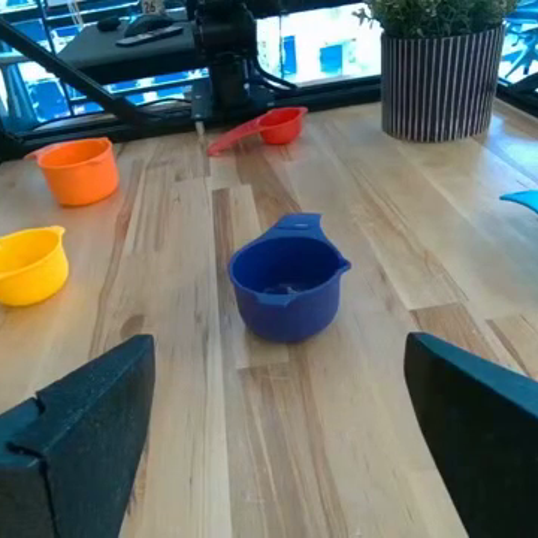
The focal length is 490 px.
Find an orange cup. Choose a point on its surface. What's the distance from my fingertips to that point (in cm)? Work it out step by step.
Where the fingertips would meet: pixel (286, 353), depth ~ 10.9 cm
Orange cup: pixel (78, 166), depth ~ 53.5 cm
Ahead = object depth - fingertip depth = 53.5 - 10.9 = 42.6 cm
Right of the fingertips ~ -18.9 cm
Down from the fingertips ~ -13.4 cm
Straight-line distance = sqrt(ahead**2 + right**2 + down**2) = sqrt(42.6**2 + (-18.9)**2 + (-13.4)**2) = 48.5 cm
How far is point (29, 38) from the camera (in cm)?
65.9
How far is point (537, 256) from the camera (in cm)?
36.9
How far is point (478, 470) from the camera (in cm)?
7.9
